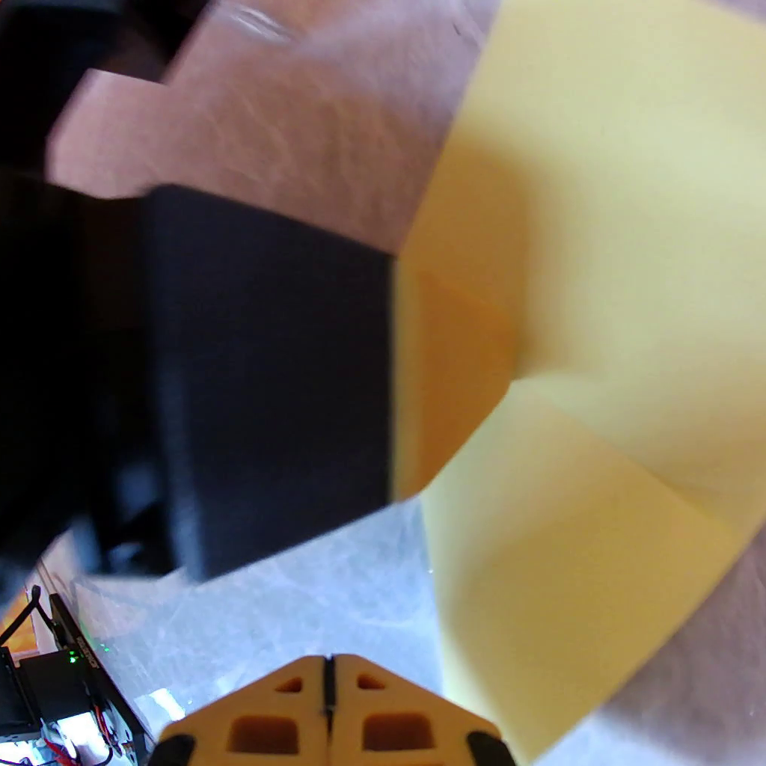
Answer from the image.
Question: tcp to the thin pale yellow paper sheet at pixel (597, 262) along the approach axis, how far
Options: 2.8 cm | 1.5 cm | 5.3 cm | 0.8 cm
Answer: 2.8 cm

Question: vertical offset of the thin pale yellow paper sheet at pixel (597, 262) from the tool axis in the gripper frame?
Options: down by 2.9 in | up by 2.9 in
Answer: up by 2.9 in

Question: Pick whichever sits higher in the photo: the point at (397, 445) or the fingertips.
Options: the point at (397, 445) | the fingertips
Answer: the point at (397, 445)

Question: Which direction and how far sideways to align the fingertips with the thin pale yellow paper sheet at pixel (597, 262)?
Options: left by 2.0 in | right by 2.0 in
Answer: right by 2.0 in

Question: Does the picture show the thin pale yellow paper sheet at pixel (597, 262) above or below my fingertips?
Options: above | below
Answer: above

